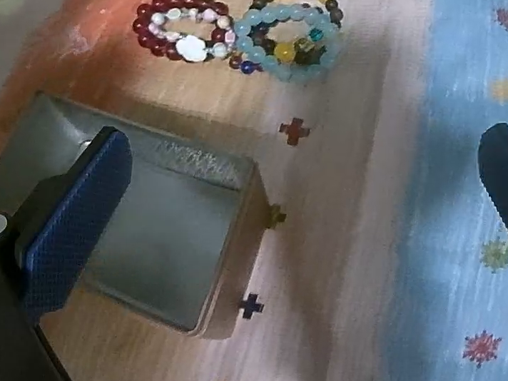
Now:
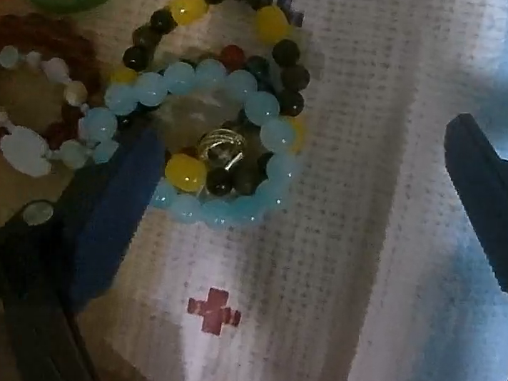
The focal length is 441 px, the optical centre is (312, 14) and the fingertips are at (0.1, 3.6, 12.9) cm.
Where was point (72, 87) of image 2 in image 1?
[221, 19]
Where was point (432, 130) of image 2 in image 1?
[406, 36]
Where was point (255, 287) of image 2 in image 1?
[318, 116]
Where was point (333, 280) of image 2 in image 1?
[360, 109]
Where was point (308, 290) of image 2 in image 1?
[347, 115]
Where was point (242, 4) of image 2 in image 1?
out of view
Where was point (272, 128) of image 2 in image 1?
[328, 33]
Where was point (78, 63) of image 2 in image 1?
[221, 13]
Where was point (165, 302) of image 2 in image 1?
[267, 127]
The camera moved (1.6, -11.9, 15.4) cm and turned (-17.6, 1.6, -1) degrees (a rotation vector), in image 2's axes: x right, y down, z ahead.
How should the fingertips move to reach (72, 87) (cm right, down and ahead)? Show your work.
Match in image 1: (221, 19)
Lens distortion: significant, but it mostly cancels in the depth
Corrected for the turn = (221, 19) rotated by (17.6, -1.6, 1) degrees = (205, -123)
Disparity in y = -123 - 87 = -210 px
Pixels from centre = -123 - 14 = -137 px
Depth = (focal length × move down - pixels from centre × move ahead) / disparity = (441 × (-11.9) - (-137) × 15.4) / (-210) = (-5247.9 - (-2109.8)) / (-210) = -3138.1 / (-210) = 14.9 cm
Right of the camera ≈ -9.1 cm
Down from the camera ≈ 2.8 cm
From the fingertips = (right, down, depth) - fingertips = (-9.1, 2.8, 14.9) - (0.1, 3.6, 12.9) = (-9.2, -0.8, 2.0) cm
Between the fingers? no
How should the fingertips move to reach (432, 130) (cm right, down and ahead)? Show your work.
Match in image 1: (406, 36)
Lens distortion: small
Corrected for the turn = (406, 36) rotated by (17.6, -1.6, 1) degrees = (397, -100)
Disparity in y = -100 - 130 = -230 px
Pixels from centre = -100 - 14 = -114 px
Depth = (focal length × move down - pixels from centre × move ahead) / disparity = (441 × (-11.9) - (-114) × 15.4) / (-230) = (-5247.9 - (-1755.6)) / (-230) = -3492.3 / (-230) = 15.2 cm
Right of the camera ≈ 4.4 cm
Down from the camera ≈ 4.3 cm
From the fingertips = (right, down, depth) - fingertips = (4.4, 4.3, 15.2) - (0.1, 3.6, 12.9) = (4.3, 0.7, 2.3) cm
Between the fingers? no
